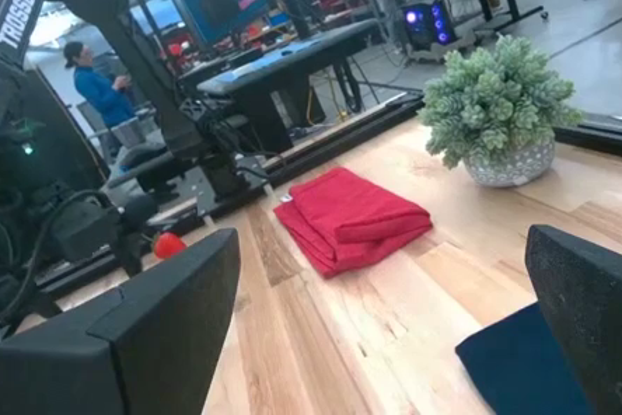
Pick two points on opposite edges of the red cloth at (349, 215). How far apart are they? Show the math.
Real size ≈ 12.4 cm
Opposite edges: (299, 245), (389, 192)
Size in pixels = sqrt((389 - 299)^2 + (245 - 192)^2) = 104 px
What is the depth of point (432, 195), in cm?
52.8
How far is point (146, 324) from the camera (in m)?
0.066
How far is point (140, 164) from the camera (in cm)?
106.1
